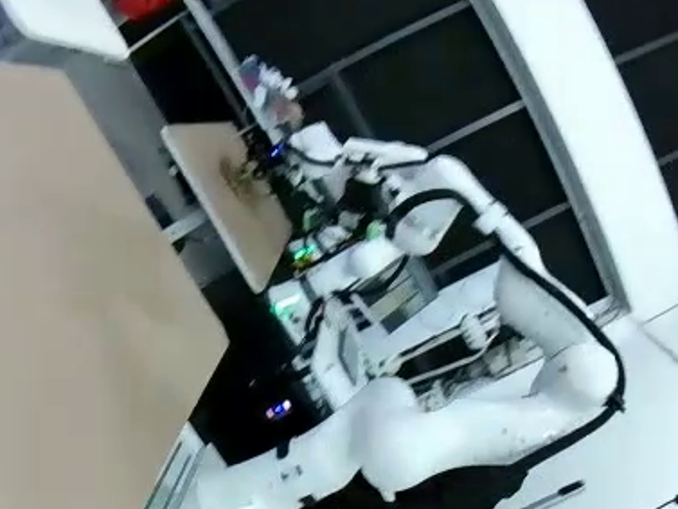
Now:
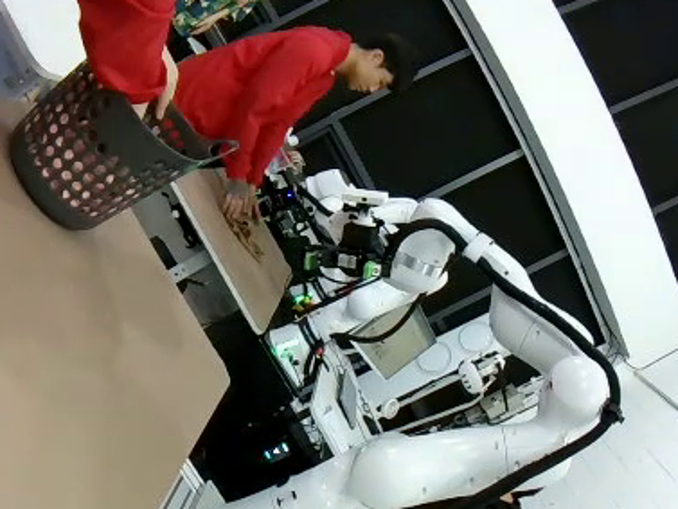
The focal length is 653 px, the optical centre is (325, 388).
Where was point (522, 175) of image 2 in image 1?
[523, 125]
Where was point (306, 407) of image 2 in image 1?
[307, 364]
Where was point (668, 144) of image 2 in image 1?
[671, 97]
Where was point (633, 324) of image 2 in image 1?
[636, 277]
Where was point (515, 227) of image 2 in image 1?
[516, 178]
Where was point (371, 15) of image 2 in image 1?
out of view
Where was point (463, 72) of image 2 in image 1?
[461, 24]
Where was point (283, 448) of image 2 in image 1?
[284, 406]
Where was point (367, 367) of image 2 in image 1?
[369, 322]
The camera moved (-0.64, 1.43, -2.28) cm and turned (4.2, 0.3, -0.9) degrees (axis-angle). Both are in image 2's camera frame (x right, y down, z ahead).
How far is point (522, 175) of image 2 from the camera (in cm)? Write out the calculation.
In image 1: (523, 125)
Lens distortion: too large to triangulate
Depth by eye ≈ 453.0 cm
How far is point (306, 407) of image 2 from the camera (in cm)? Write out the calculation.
In image 1: (307, 364)
Lens distortion: small
With the camera's turn undone = (307, 364) rotated by (-4.2, -0.3, 0.9) degrees = (304, 412)
Parallax in y = 412 - 407 = 5 px, too small to triangulate
Depth by eye ≈ 216.8 cm
